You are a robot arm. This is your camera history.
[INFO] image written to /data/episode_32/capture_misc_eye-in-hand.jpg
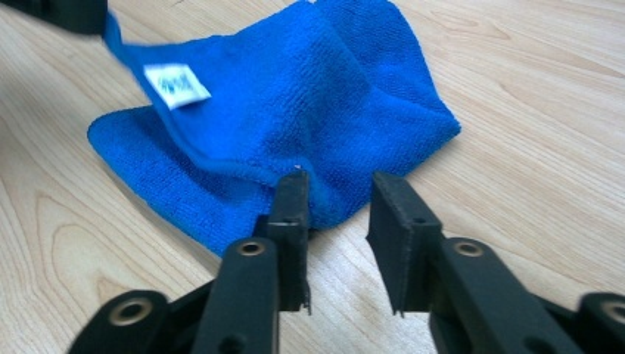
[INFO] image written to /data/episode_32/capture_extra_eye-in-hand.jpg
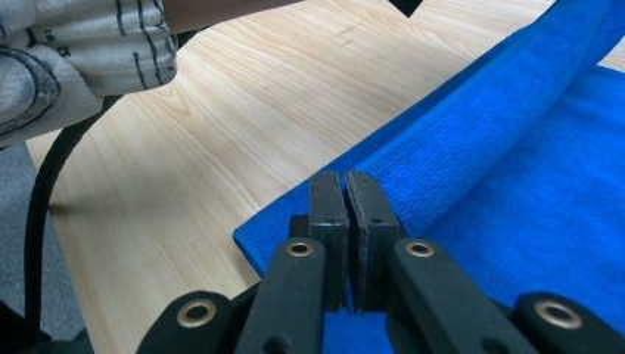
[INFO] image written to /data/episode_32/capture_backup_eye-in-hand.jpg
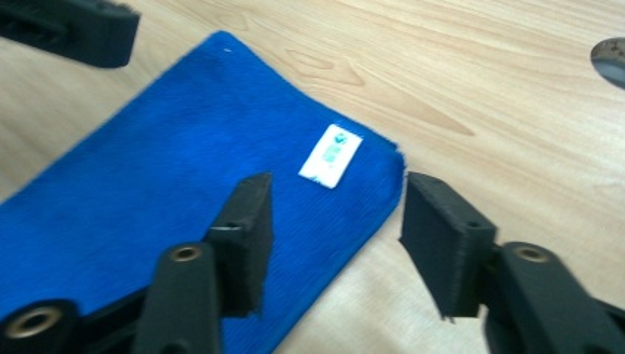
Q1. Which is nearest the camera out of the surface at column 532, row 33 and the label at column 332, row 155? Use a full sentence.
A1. In this photo, of the surface at column 532, row 33 and the label at column 332, row 155, the one closer to the camera is the label at column 332, row 155.

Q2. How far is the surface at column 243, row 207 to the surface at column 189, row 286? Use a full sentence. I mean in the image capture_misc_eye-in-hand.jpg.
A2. The distance separating the surface at column 243, row 207 and the surface at column 189, row 286 is roughly 44 millimetres.

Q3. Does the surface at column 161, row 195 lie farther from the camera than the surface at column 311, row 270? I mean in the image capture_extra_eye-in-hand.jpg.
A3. Yes.

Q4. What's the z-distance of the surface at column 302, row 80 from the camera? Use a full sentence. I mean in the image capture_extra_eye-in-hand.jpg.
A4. The distance from the camera to the surface at column 302, row 80 is 297 millimetres.

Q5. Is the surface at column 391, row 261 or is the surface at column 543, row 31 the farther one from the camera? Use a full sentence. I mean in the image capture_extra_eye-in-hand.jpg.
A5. In terms of distance to the camera, between the surface at column 391, row 261 and the surface at column 543, row 31 the larger belongs to the surface at column 543, row 31.

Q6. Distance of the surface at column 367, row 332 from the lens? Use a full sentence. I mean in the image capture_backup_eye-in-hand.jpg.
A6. Seen from the camera, the surface at column 367, row 332 lies at a depth of 138 millimetres.

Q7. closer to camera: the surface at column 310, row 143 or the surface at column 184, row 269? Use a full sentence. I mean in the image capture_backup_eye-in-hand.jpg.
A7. Of the surface at column 184, row 269 and the surface at column 310, row 143, the one nearer the lens is the surface at column 184, row 269.

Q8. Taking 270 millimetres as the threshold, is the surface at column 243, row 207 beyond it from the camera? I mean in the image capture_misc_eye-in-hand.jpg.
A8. No.

